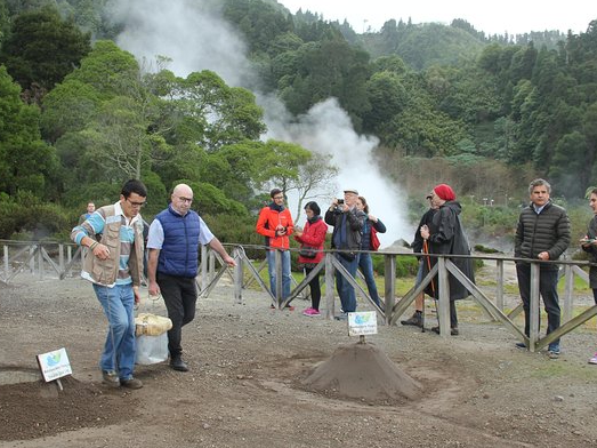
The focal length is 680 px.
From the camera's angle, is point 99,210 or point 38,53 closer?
point 99,210

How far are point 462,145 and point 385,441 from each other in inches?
2901

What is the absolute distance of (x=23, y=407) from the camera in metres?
4.72

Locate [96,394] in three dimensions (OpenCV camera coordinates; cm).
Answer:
(-157, 132, 521)

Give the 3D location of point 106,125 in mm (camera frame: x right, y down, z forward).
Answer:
(-8057, -4148, 28352)

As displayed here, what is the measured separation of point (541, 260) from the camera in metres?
6.78

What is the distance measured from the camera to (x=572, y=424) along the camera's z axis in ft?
15.8

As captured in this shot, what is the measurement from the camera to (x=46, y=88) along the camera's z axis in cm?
3905

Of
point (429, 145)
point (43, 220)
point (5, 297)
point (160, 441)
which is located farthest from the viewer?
point (429, 145)

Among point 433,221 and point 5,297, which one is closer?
point 433,221

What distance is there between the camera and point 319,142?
64.8 metres

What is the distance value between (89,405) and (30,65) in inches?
1512

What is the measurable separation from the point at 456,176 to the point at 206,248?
2138 inches

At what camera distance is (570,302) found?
858 cm

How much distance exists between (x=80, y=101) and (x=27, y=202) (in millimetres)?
6363

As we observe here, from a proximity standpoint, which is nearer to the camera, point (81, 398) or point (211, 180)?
point (81, 398)

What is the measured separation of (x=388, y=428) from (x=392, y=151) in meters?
66.5

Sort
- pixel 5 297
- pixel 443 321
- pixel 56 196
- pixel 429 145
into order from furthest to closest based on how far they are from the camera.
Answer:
pixel 429 145
pixel 56 196
pixel 5 297
pixel 443 321

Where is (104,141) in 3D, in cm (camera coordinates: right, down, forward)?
(-780, -333, 2711)

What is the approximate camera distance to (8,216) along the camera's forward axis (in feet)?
82.6

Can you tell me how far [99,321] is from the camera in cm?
923

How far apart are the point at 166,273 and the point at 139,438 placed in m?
2.01

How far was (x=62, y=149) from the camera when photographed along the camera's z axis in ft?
97.7
